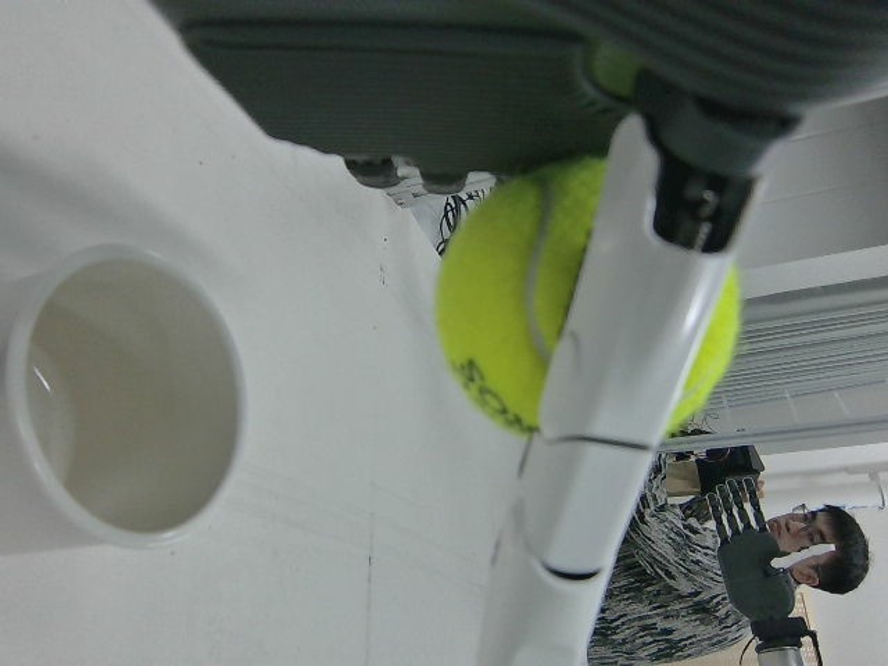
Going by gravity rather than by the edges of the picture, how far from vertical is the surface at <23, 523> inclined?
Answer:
~3°
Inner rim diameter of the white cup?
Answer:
~89 mm
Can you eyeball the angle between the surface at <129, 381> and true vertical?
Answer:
~4°
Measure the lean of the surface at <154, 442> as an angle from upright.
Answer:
~4°
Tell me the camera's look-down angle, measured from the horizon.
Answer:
~17°
